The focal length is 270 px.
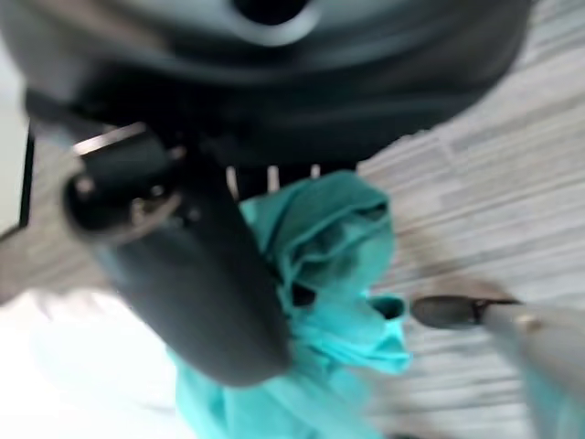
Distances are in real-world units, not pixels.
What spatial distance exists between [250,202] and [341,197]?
37 mm

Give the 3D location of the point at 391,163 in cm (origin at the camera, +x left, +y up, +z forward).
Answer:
(-26.0, 17.3, 72.4)

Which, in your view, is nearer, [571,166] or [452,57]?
[452,57]

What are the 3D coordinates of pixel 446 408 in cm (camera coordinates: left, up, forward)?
(-32.2, -37.3, 58.0)

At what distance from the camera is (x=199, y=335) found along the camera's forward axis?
70mm

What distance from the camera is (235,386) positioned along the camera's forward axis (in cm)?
8.7

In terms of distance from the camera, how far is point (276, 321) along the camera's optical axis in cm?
8.2

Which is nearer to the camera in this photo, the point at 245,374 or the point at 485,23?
the point at 485,23

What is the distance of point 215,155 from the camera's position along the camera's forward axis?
0.217ft

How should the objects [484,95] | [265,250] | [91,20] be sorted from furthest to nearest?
[265,250] > [484,95] > [91,20]

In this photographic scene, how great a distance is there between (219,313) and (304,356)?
2.24 inches

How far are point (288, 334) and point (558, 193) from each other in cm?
73.1

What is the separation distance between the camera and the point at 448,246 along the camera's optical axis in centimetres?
63.0

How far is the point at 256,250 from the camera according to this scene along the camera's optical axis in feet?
0.241

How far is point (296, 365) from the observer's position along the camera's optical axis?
4.23 inches

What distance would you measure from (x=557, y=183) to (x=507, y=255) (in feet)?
0.582

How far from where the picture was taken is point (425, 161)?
2.255ft

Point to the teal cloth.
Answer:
(320, 273)
